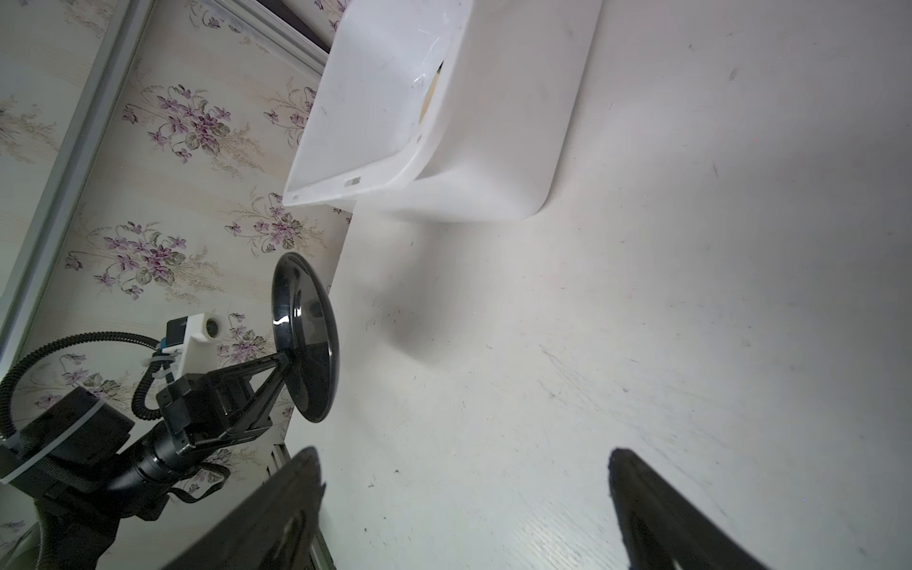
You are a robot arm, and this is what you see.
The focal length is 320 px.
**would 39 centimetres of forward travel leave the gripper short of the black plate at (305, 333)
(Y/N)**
N

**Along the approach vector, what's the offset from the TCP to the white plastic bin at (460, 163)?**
6.4 inches ahead.

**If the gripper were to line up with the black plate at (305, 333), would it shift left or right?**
I'm going with left.

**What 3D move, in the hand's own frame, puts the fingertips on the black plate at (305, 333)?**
Move 6.1 inches left, 4.0 inches down and 8.1 inches forward.

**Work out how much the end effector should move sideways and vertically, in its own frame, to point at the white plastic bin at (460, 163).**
Shift 0.1 inches right and 2.3 inches up.

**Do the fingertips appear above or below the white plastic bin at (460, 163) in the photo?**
In the photo, the fingertips are below the white plastic bin at (460, 163).

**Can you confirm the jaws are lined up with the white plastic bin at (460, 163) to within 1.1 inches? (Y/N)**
N

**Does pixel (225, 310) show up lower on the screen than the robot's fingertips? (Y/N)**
N.

